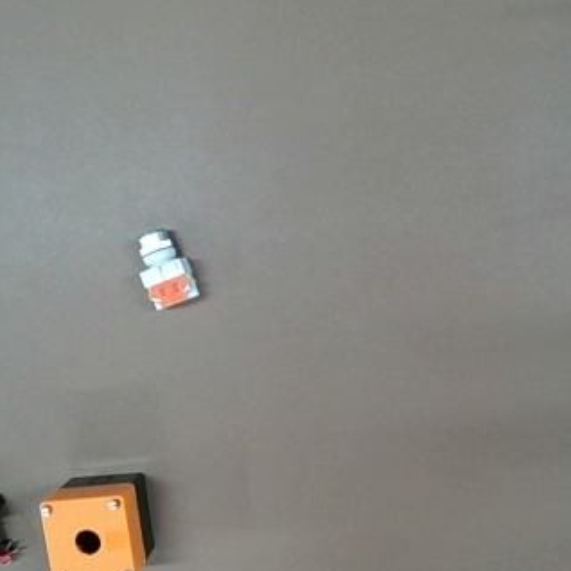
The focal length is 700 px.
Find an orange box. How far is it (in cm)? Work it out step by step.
Position in the image: (97, 518)
Endpoints: (46, 538), (149, 523)
Apparent size = sqrt((149 - 46)^2 + (538 - 523)^2) = 104 px
Real size: about 8.5 cm
Distance = focal length * real size / apparent size = 700 * 8.5 / 104 = 57.2 cm
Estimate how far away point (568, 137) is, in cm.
58.8
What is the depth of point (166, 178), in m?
0.590
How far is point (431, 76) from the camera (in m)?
0.578
